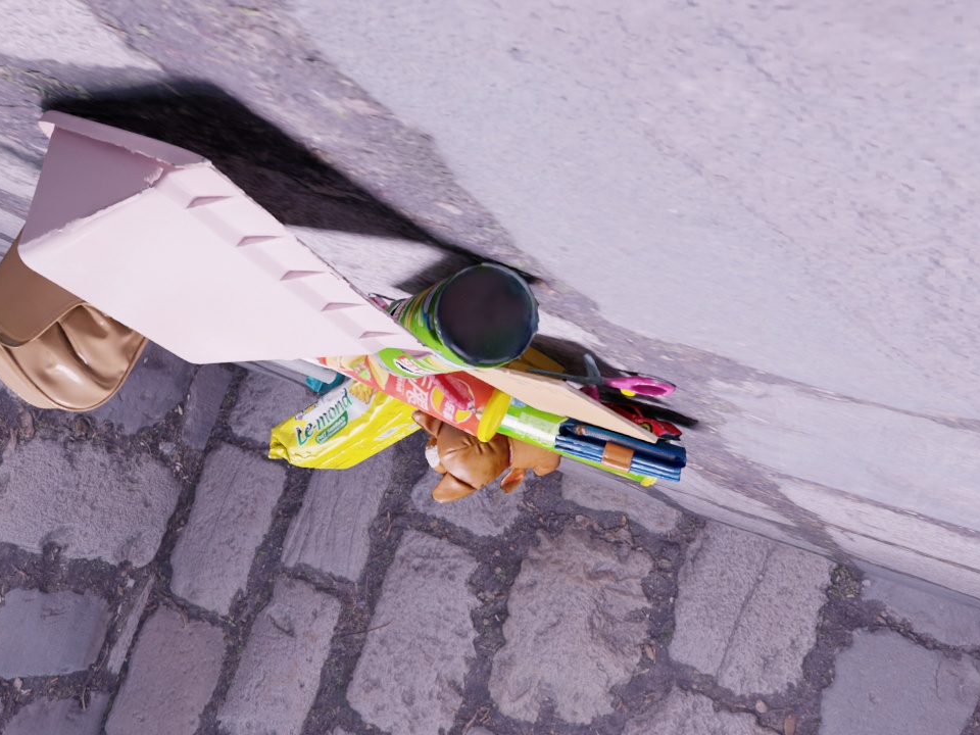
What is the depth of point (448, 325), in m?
0.678
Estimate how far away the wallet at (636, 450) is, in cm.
99.1
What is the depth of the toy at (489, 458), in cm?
118.5
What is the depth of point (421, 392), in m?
0.990
